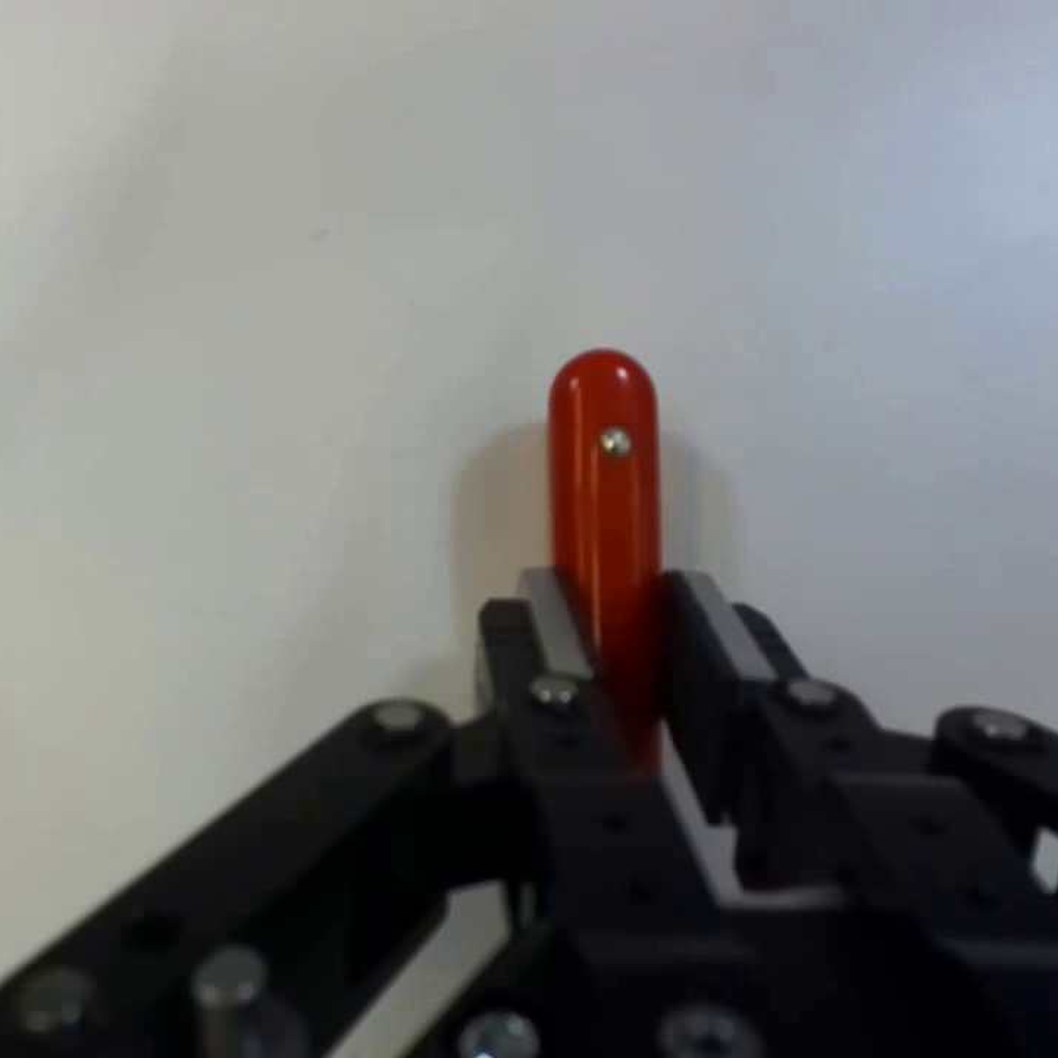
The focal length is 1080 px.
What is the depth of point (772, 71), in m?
0.20
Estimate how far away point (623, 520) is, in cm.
16.4
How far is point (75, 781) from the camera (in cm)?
17.8
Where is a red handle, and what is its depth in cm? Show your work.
Location: (607, 487)
Edges: (554, 560), (659, 557)
Apparent span = sqrt((659 - 554)^2 + (560 - 557)^2) = 105 px
True span ≈ 1.6 cm
Depth = focal length * true span / apparent span = 1080 * 1.6 / 105 = 16.5 cm
